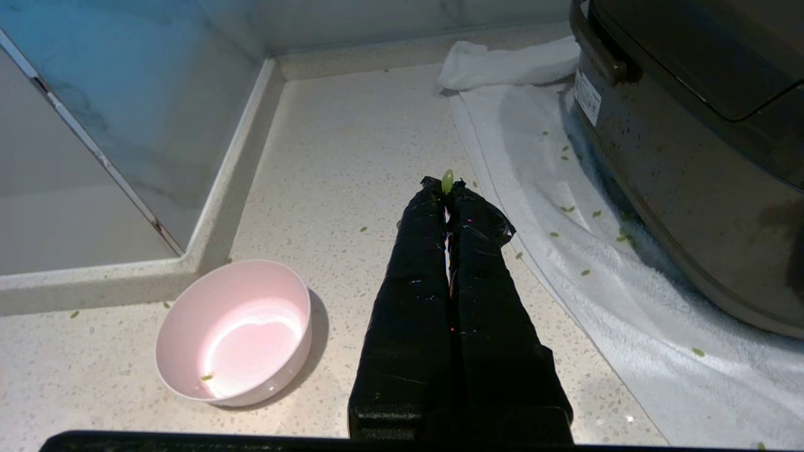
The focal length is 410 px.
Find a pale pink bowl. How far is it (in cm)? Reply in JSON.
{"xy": [233, 341], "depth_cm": 34.5}
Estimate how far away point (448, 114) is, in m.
0.527
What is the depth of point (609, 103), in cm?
33.9
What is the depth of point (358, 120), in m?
0.537
